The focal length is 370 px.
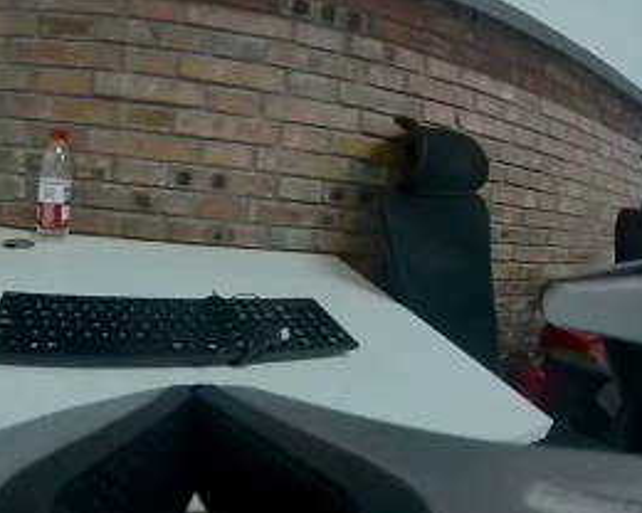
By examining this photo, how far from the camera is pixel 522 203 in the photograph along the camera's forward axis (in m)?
1.206

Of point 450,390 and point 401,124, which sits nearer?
point 450,390

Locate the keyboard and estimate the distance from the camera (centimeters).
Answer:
(161, 324), 40.5 centimeters

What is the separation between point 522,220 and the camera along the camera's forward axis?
122.9 centimetres

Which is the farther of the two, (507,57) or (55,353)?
(507,57)

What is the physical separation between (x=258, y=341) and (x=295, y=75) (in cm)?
59.4

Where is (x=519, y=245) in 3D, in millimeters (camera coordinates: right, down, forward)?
(650, -25, 1257)

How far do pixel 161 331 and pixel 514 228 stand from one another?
1.155 metres

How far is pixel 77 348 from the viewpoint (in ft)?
1.042

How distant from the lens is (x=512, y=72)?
1047 mm

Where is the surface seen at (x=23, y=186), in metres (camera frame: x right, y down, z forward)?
(-0.588, -0.135, 0.579)

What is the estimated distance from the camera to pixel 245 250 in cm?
82.7

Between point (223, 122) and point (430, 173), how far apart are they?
43.5cm

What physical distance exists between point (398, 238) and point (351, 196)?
0.240 m

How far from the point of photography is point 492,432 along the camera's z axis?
406 millimetres

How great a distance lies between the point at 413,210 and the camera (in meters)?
0.770

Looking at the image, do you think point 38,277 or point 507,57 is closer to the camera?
point 38,277

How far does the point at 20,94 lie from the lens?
20.59 inches
